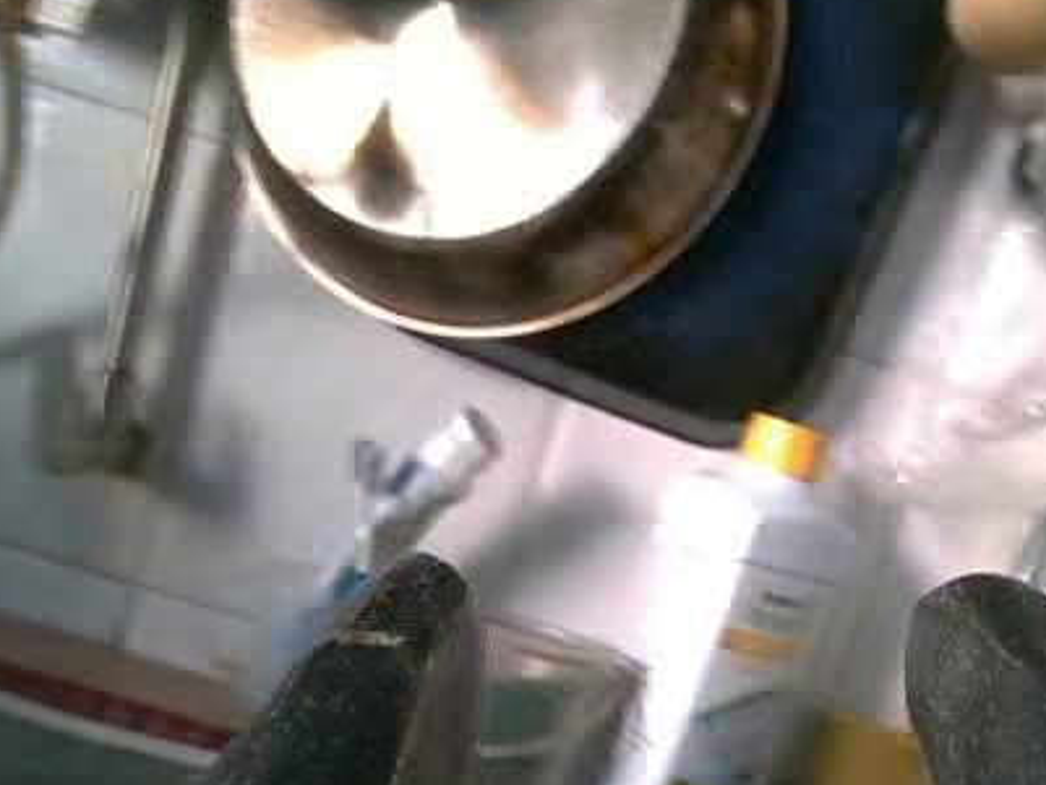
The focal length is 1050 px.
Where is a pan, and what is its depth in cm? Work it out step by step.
Location: (504, 97)
Edges: (249, 140), (757, 140)
Size in the image = 757 - 249 = 508 px
Physical size ~ 24.0 cm
Distance from the camera = focal length * physical size / size in the image = 1050 * 24.0 / 508 = 49.6 cm
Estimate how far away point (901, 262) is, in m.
0.568
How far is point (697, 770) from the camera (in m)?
0.498
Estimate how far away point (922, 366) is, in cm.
57.5
